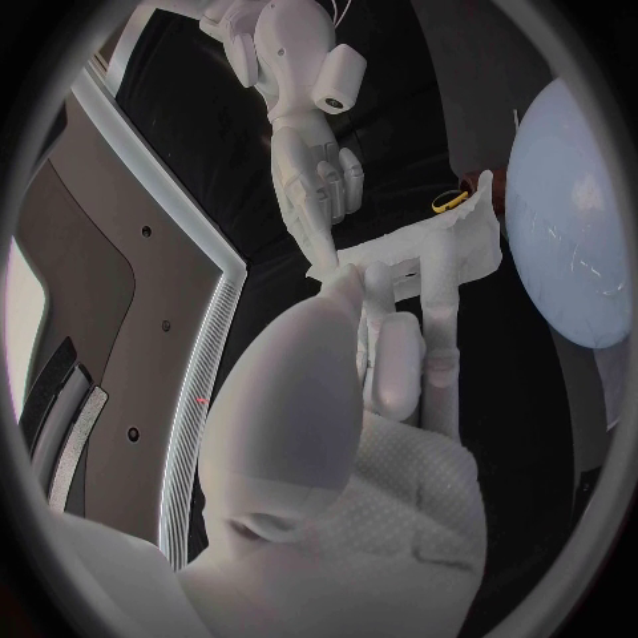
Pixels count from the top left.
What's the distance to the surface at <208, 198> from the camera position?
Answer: 1.099 m
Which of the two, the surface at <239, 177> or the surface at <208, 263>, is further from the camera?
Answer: the surface at <208, 263>
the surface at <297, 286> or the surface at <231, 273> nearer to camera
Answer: the surface at <297, 286>
